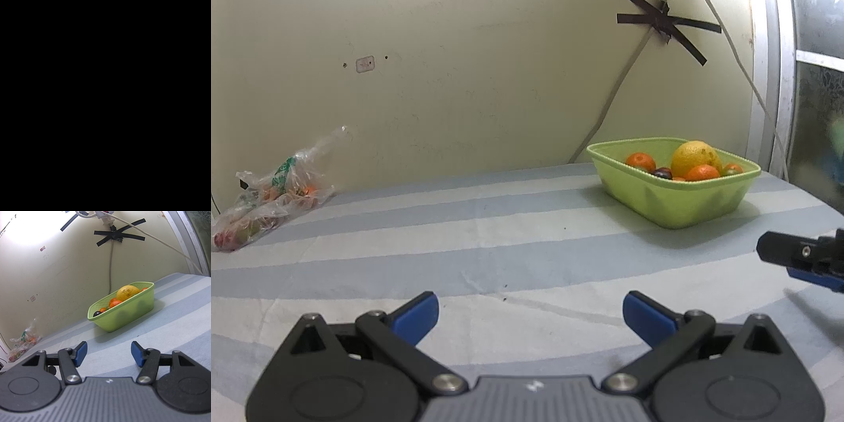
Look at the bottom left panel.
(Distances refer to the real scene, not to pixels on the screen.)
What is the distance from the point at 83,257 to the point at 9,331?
2.404 ft

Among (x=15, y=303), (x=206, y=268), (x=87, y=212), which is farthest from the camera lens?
(x=15, y=303)

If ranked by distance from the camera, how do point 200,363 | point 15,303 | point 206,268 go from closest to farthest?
point 200,363 → point 206,268 → point 15,303

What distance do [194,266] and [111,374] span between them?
1.788 feet

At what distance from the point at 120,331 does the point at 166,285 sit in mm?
253

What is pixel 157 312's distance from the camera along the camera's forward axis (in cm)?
24.4

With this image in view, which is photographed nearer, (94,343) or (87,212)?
(94,343)

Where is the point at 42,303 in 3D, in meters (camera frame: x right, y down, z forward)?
(-0.324, -0.068, 0.565)

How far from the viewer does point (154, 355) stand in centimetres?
8.0

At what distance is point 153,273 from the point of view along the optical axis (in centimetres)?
47.2

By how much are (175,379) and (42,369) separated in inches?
3.03

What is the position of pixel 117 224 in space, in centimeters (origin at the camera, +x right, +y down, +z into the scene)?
(4.6, -38.5, 39.6)

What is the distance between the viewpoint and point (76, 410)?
3.7 cm

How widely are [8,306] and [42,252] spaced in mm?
420

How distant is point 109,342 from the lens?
24.9 cm

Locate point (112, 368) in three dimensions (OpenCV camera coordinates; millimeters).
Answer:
(10, 81, 175)

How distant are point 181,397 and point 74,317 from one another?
1.888 feet

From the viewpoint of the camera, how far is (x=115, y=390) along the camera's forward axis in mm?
50

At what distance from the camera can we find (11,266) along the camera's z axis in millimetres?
491

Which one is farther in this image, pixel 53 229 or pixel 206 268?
pixel 53 229

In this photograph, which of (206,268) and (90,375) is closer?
(90,375)

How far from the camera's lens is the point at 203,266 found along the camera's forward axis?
1.198 feet

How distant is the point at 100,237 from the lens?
1.401 feet
